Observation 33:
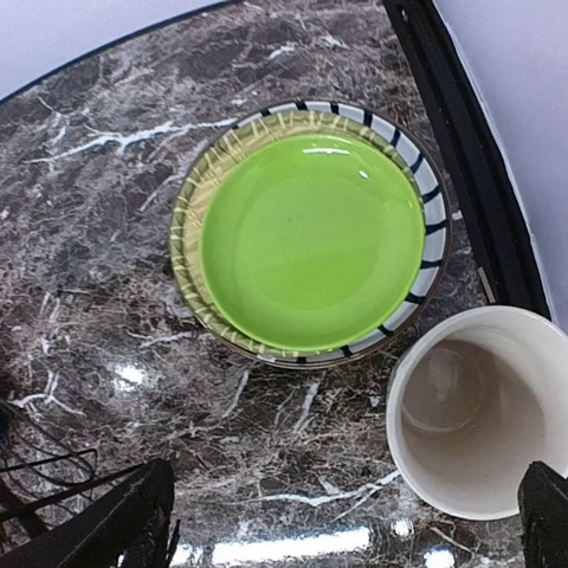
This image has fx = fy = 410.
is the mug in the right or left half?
right
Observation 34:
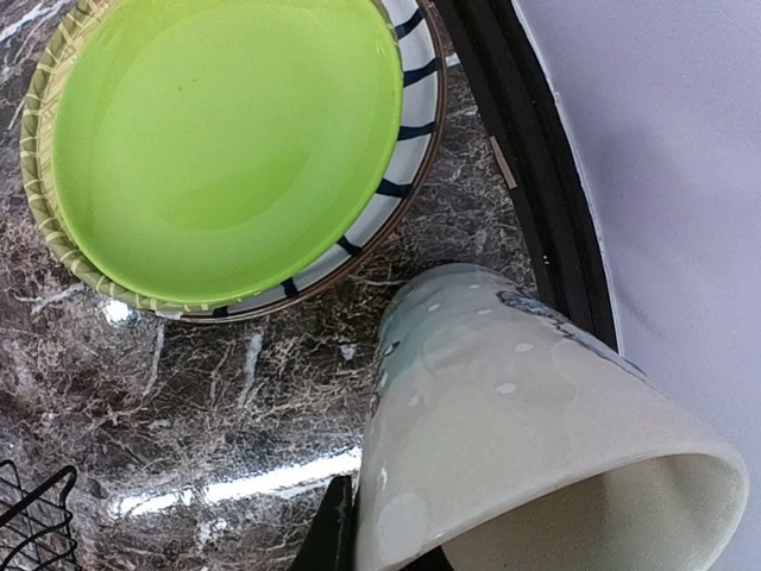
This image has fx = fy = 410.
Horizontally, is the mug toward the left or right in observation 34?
right
